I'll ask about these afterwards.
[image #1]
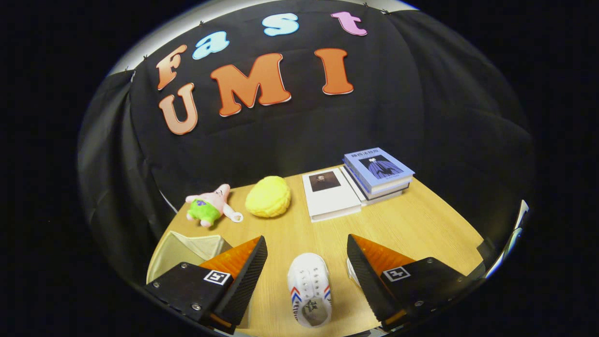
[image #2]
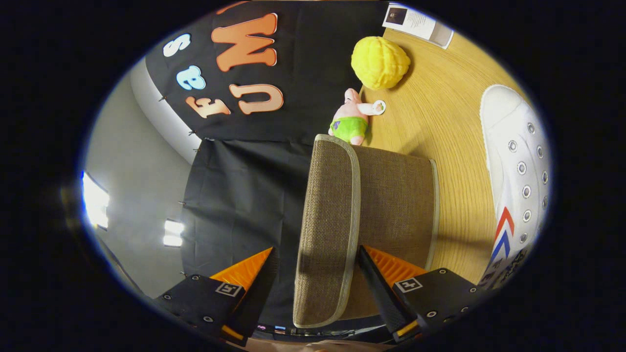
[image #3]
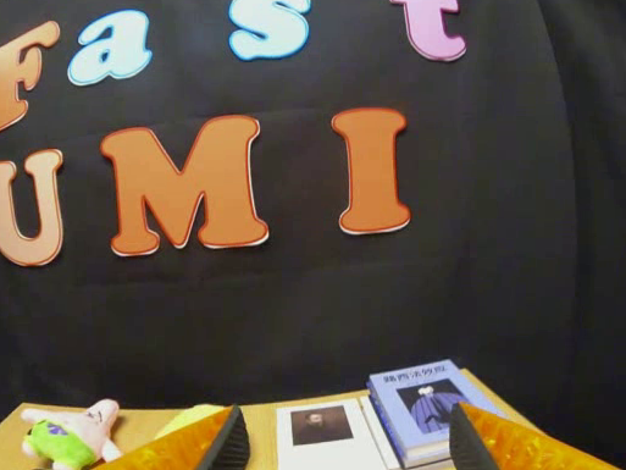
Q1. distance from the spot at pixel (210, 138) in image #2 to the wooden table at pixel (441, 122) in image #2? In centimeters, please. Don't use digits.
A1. one hundred sixty-two centimetres

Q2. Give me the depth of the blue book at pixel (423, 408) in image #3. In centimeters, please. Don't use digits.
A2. fifty-two centimetres

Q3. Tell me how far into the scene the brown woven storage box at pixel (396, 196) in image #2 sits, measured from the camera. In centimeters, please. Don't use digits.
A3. seventeen centimetres

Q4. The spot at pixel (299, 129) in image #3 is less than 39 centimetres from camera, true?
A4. no

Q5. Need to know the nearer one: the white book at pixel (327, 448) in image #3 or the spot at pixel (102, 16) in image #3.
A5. the white book at pixel (327, 448) in image #3

